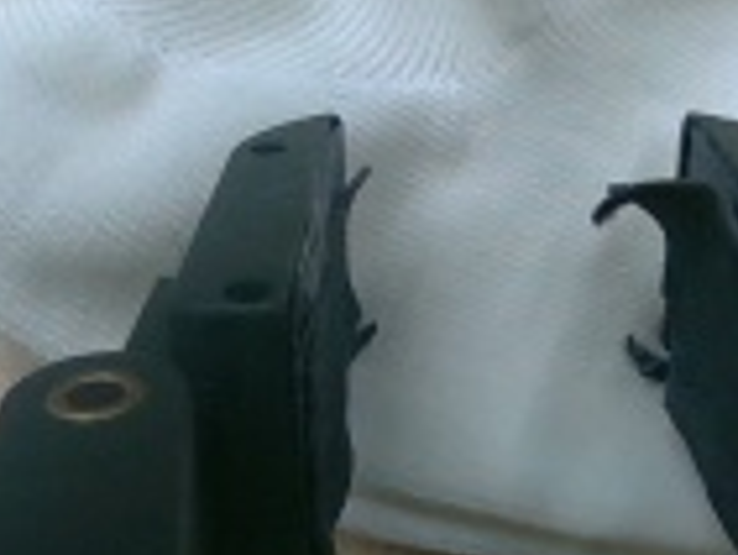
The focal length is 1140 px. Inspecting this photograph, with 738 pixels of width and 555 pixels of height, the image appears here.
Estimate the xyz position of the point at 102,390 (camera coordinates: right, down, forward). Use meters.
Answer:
(-0.016, 0.007, 0.070)

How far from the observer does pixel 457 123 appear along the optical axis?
101mm

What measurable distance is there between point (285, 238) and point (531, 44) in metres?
0.040

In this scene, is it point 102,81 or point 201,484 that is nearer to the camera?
point 201,484

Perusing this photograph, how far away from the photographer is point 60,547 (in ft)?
0.191

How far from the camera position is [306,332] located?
0.241 ft

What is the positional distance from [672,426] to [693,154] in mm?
23

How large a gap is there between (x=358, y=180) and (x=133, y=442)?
0.039m

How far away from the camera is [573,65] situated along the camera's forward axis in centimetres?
10.4

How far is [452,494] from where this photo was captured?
10.0 centimetres

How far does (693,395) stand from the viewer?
88 mm

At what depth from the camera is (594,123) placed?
104mm

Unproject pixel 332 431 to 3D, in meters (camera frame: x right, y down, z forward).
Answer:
(-0.002, 0.011, 0.079)

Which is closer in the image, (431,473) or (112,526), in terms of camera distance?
(112,526)

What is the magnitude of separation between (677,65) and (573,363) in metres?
0.031

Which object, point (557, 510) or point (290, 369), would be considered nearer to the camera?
point (290, 369)

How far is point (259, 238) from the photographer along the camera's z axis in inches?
3.00

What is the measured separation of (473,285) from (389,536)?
0.024 m

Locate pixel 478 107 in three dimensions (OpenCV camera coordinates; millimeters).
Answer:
(10, -15, 102)

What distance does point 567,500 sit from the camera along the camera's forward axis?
99 millimetres

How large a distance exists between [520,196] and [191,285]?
3.8cm
